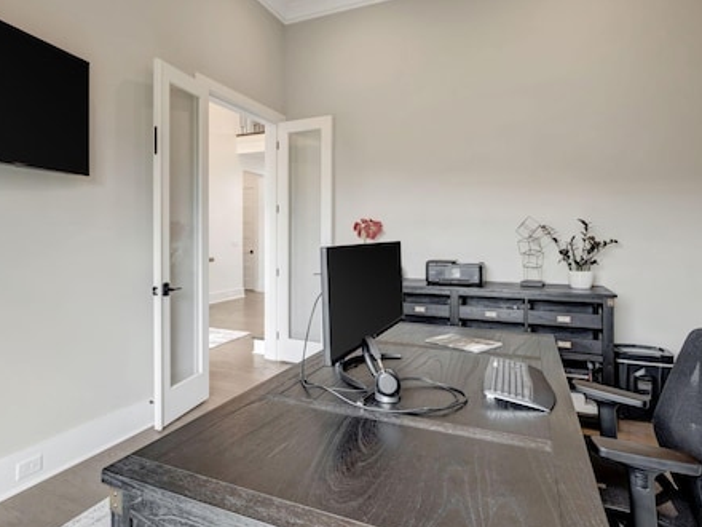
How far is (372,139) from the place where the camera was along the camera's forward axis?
13.8 ft

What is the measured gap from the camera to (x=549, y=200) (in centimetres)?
372

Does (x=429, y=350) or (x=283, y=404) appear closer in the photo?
(x=283, y=404)

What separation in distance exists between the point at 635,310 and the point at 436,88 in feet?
7.71

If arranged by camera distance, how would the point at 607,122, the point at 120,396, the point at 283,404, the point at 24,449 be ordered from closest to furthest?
the point at 283,404 → the point at 24,449 → the point at 120,396 → the point at 607,122

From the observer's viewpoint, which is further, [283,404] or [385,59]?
[385,59]

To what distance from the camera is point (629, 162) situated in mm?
3545

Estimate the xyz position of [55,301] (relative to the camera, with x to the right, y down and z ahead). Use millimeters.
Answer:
(-1544, 195, 2239)

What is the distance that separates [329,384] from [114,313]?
1.74 m

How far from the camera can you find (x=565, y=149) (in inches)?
145

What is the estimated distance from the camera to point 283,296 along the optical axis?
4450 millimetres

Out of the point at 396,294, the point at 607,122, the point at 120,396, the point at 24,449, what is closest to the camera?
the point at 396,294

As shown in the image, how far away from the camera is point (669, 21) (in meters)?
3.40

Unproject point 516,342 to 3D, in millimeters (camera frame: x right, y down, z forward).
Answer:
(753, 359, 2201)

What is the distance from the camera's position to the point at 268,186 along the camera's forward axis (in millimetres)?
4395

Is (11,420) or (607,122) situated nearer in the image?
(11,420)

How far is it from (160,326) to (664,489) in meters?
2.42

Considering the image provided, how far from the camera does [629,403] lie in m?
1.68

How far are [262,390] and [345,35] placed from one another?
382 cm

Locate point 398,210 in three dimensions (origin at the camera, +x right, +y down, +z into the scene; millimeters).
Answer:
(413, -496, 4153)

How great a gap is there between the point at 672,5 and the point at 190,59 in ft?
11.5

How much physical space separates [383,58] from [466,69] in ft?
2.52

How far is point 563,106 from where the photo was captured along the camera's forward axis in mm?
3658
